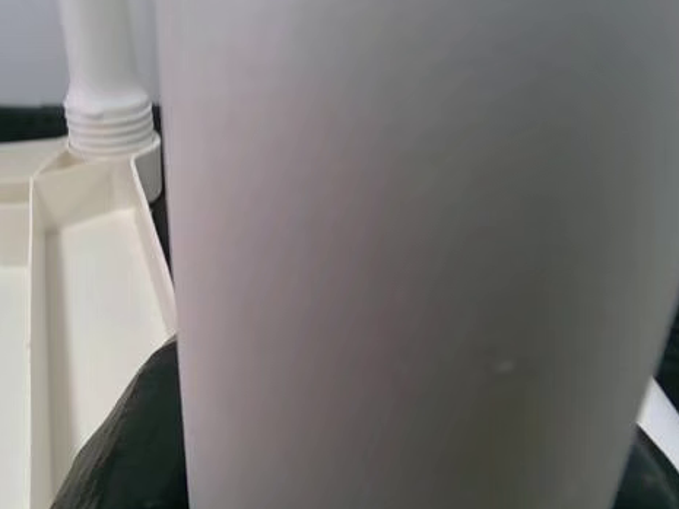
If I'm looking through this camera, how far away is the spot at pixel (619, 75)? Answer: The camera is separated from the spot at pixel (619, 75) by 4.4cm.
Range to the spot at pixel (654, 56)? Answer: Measured from the camera, the spot at pixel (654, 56) is 4.4cm away.
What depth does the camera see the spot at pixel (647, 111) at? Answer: The spot at pixel (647, 111) appears at a camera distance of 4.5cm.
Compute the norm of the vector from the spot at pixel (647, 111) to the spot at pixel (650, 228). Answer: Measured in 3D, the distance from the spot at pixel (647, 111) to the spot at pixel (650, 228) is 1.0cm.
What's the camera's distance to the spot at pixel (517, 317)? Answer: In camera coordinates, the spot at pixel (517, 317) has a depth of 4.9cm.
